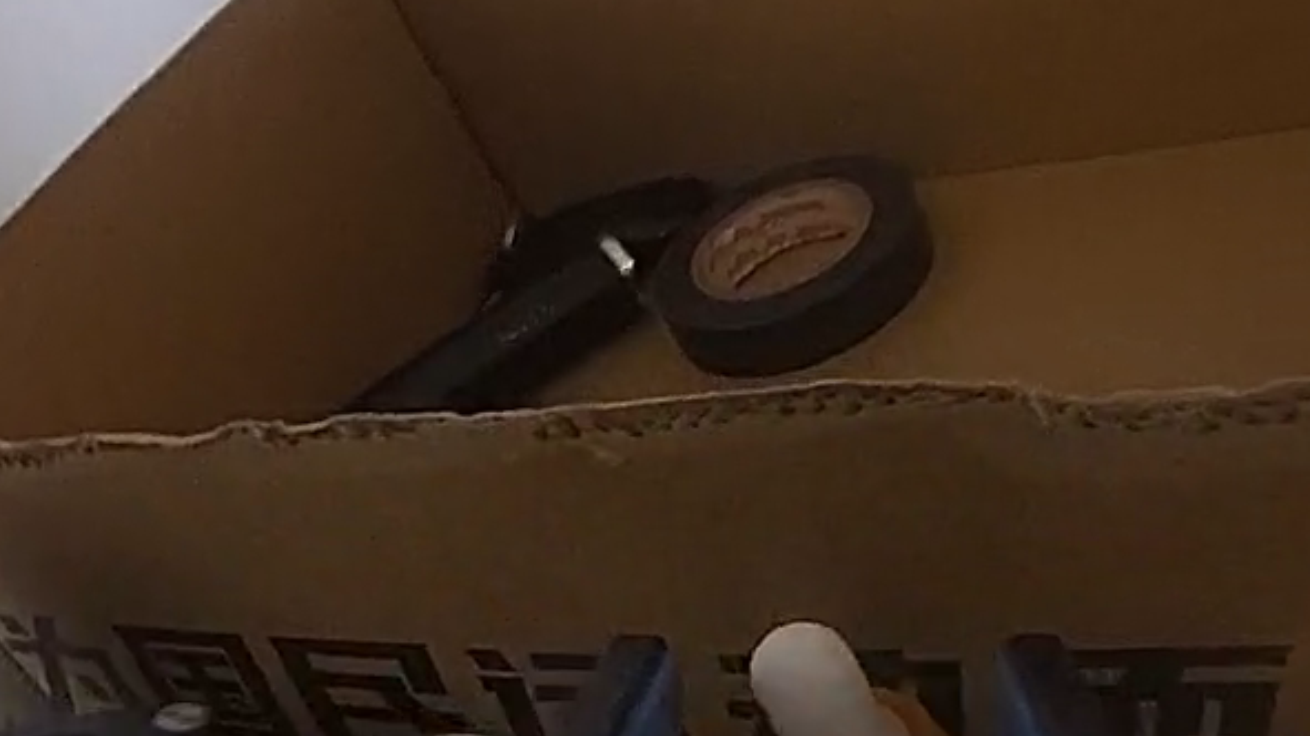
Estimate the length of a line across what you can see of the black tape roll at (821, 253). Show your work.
True size ≈ 6.4 cm
Edges: (666, 324), (920, 213)
Apparent size = √((920 - 666)² + (324 - 213)²) = 277 px
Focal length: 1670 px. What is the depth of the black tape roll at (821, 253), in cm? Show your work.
Depth = focal length · true size / apparent size = 1670 · 6.4 / 277 = 38.6 cm
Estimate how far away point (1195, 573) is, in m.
0.173
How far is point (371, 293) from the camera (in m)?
0.411
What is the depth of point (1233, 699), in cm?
18.7
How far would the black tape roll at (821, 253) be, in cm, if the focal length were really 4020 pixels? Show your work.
Depth = focal length · true size / apparent size = 4020 · 6.4 / 277 = 92.9 cm
